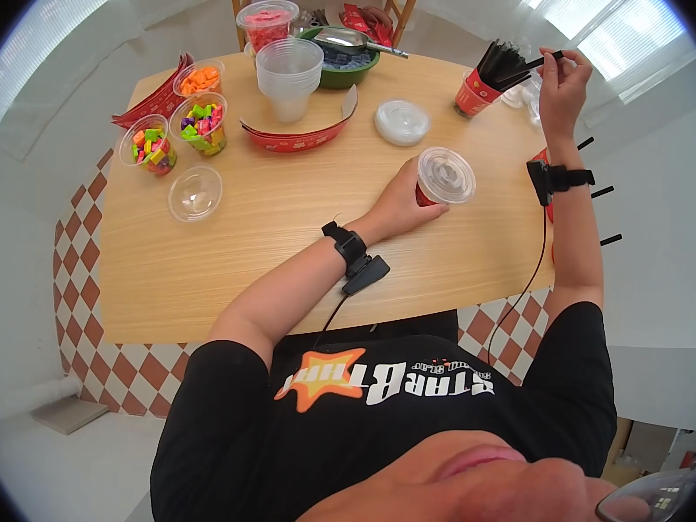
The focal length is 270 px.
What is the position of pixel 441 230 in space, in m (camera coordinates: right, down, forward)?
(0.166, -0.055, 0.457)

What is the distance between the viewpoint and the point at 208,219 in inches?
15.08

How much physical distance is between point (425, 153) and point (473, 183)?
89 millimetres

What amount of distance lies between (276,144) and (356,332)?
37.1 centimetres

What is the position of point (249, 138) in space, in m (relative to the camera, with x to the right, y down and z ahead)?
(-0.172, -0.215, 0.411)

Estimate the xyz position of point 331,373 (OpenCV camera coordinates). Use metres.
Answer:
(-0.017, 0.111, 0.249)

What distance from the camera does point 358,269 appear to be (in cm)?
37.3

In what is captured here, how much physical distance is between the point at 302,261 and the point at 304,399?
17.4 centimetres

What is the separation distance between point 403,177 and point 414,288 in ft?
0.57

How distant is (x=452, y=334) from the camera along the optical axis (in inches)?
22.92

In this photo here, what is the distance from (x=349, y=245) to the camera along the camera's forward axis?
1.160 feet

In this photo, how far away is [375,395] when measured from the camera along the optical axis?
0.757ft

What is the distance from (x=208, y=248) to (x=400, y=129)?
38.3cm

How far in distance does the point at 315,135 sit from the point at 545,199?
1.200ft

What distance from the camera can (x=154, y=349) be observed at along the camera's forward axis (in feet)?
3.19

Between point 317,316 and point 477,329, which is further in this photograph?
point 477,329

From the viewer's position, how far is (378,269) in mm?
377

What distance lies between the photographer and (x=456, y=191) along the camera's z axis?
355mm

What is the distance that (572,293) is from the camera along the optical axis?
0.27 meters
